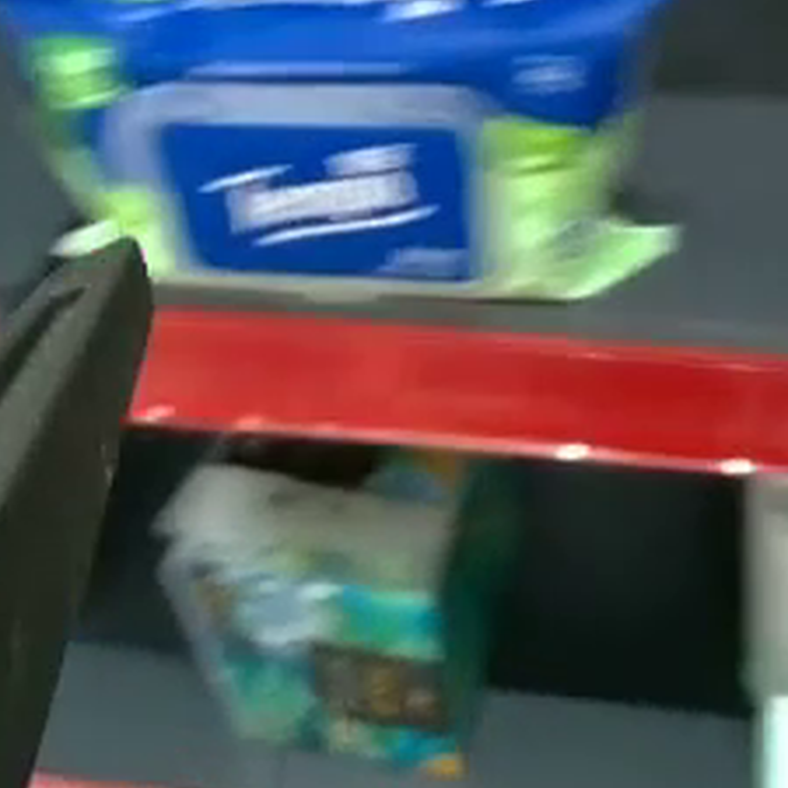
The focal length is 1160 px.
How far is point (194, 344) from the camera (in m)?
0.390
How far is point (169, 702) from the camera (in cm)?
74.1
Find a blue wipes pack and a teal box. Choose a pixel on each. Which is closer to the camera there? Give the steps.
Blue wipes pack: pixel (344, 131), depth ≈ 33.2 cm
Teal box: pixel (337, 558), depth ≈ 56.3 cm
Compare the depths: 33.2 < 56.3
Closer: blue wipes pack
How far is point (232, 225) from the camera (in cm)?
36.0
